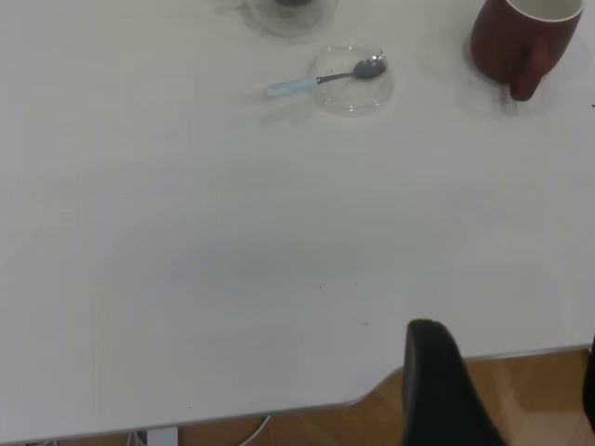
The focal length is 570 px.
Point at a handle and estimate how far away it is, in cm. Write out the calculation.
Position in the image: (284, 88)
Endpoints: (267, 93), (317, 80)
Size in pixels = sqrt((317 - 267)^2 + (93 - 80)^2) = 52 px
Real size ≈ 5.3 cm
Distance = focal length * real size / size in pixels = 570 * 5.3 / 52 = 58.1 cm
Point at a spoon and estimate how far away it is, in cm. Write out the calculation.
Position in the image: (368, 69)
Endpoints: (269, 96), (384, 64)
Size in pixels = sqrt((384 - 269)^2 + (96 - 64)^2) = 119 px
Real size ≈ 12.4 cm
Distance = focal length * real size / size in pixels = 570 * 12.4 / 119 = 59.4 cm
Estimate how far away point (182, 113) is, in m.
0.551
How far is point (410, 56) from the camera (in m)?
0.593
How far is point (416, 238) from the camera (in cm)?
50.6
